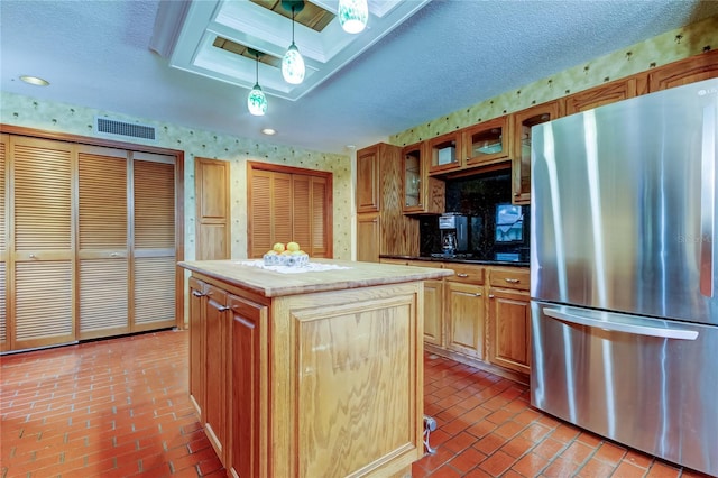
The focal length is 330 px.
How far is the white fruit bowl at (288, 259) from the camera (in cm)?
177.6
